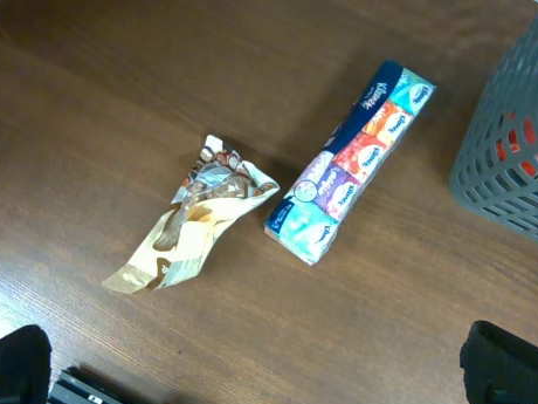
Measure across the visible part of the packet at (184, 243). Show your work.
Physical span ≈ 17.8 cm
Opposite edges: (152, 289), (244, 161)
Span in the image = √((244 - 152)² + (289 - 161)²) = 158 px
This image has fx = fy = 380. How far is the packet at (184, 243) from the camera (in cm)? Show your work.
Distance from the camera = focal length · physical span / span in the image = 380 · 17.8 / 158 = 42.8 cm
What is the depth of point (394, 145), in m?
0.462
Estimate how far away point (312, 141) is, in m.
0.507
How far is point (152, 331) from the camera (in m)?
0.448
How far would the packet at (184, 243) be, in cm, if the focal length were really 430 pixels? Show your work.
Distance from the camera = focal length · physical span / span in the image = 430 · 17.8 / 158 = 48.4 cm
